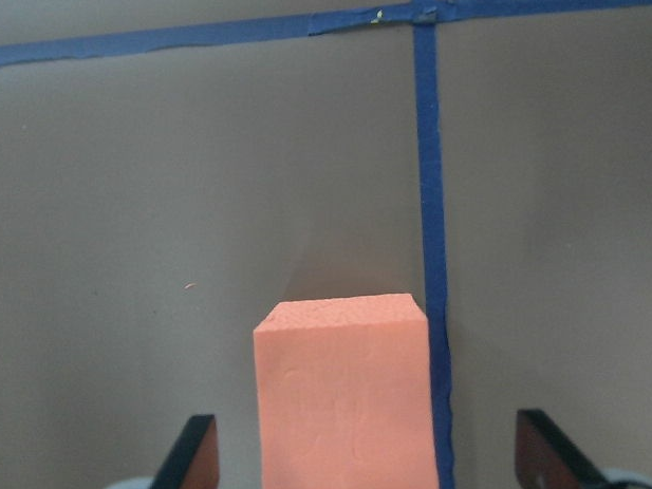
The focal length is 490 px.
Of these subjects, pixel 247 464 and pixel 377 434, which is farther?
pixel 247 464

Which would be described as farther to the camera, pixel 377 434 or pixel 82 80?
pixel 82 80

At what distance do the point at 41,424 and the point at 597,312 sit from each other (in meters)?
0.262

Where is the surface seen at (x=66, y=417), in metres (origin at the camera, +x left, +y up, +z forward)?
(0.123, -0.082, 0.231)

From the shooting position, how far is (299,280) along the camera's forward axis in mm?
223

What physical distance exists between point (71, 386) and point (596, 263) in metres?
0.247

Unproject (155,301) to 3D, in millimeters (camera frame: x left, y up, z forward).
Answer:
(79, -26, 227)

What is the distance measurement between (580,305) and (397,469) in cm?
11.5

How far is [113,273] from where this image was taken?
0.227 metres

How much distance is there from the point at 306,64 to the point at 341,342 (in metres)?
0.126

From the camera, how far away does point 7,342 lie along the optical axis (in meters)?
0.231

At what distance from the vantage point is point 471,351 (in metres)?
0.221

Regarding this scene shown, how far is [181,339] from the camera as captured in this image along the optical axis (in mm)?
227

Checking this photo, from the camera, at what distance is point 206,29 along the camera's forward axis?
8.63 inches

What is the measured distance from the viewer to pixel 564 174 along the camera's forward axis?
8.47 inches

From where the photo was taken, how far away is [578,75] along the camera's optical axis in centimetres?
21.3

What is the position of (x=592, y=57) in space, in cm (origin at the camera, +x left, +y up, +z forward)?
(-11.5, 8.1, 21.2)

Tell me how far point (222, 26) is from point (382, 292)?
0.138m

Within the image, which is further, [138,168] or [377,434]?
[138,168]

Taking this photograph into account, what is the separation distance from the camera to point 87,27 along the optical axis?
221mm

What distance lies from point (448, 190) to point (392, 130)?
3.6 centimetres
